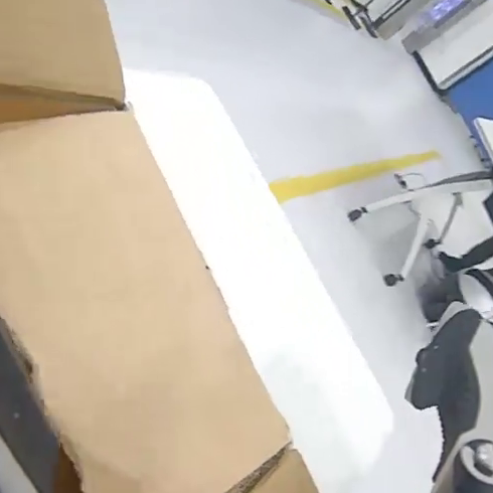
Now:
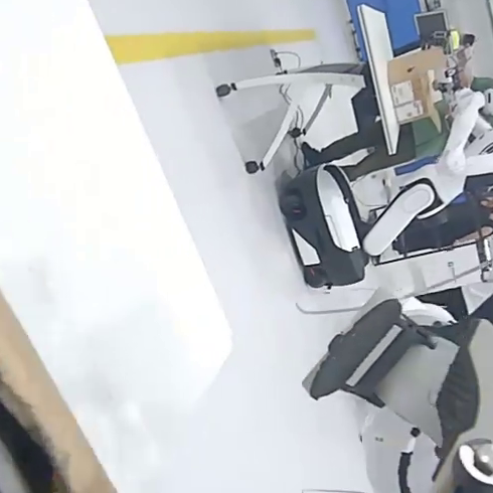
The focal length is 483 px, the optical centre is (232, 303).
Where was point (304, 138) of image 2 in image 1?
[440, 247]
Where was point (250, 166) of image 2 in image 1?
[388, 279]
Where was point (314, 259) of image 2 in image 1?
hidden
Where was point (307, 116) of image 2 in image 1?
[440, 226]
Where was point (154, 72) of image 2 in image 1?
[291, 208]
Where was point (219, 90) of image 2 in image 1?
[351, 214]
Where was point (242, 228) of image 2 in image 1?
[390, 339]
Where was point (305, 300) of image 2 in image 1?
hidden
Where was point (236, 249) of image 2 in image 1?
[386, 359]
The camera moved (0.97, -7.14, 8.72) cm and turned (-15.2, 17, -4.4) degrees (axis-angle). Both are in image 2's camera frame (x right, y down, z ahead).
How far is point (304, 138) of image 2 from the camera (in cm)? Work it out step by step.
Same point in image 1: (440, 247)
Lens distortion: small
With the camera's turn undone = (440, 247) rotated by (15.2, -17, 4.4) degrees = (301, 130)
Parallax in y = 130 - 138 = -8 px, too small to triangulate
Depth by eye ~ 328.4 cm
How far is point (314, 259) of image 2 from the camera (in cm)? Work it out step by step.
Same point in image 1: hidden, so can't triangulate
Depth by eye ~ 288.1 cm
